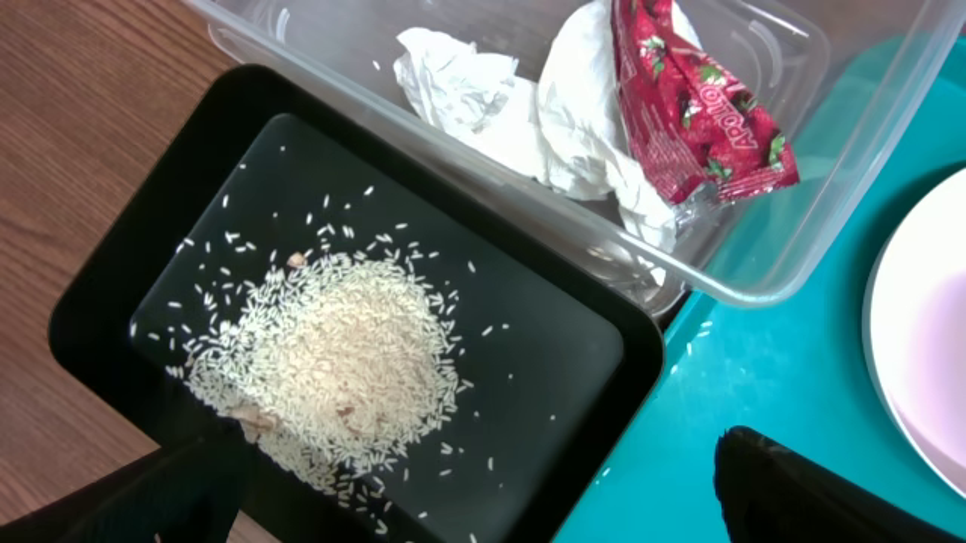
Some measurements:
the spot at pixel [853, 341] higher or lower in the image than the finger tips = higher
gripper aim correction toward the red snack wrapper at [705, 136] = right 10 cm, then up 3 cm
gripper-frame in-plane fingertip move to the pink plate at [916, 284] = right 22 cm, then down 4 cm
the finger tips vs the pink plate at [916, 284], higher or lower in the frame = lower
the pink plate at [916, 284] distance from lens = 25 cm
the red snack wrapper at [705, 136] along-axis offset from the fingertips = 14 cm
